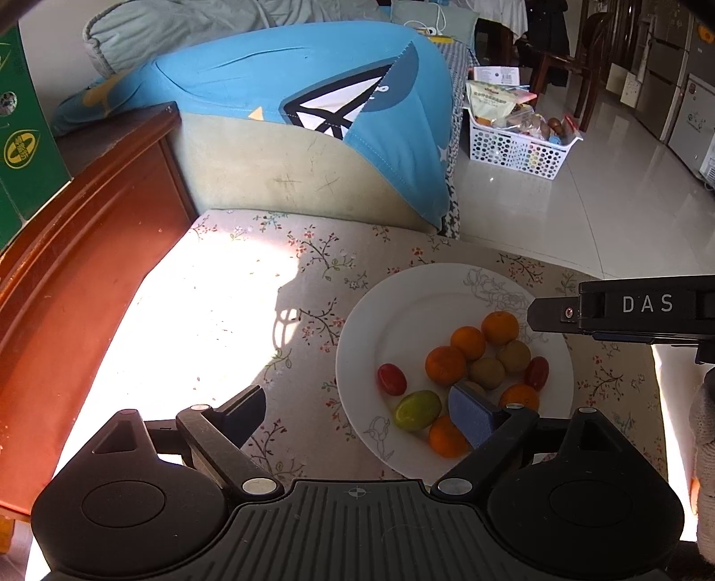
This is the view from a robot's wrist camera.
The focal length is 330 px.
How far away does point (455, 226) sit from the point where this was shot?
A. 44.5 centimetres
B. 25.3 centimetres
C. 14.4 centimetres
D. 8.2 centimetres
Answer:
A.
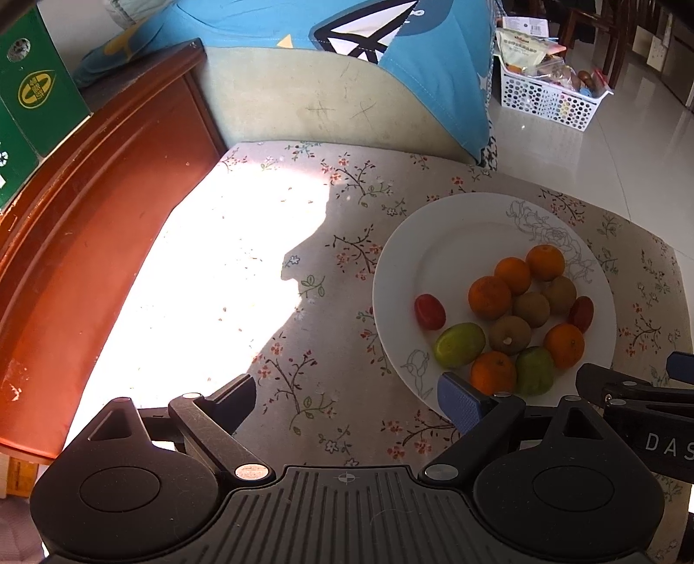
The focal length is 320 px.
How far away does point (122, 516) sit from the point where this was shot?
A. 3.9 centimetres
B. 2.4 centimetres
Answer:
A.
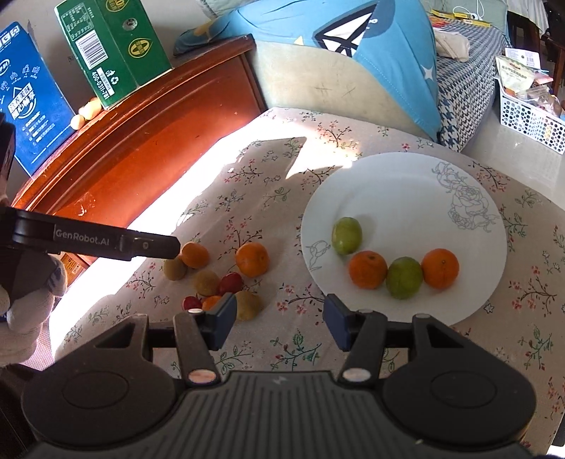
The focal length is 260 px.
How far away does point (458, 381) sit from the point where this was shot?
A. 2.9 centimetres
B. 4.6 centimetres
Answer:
B.
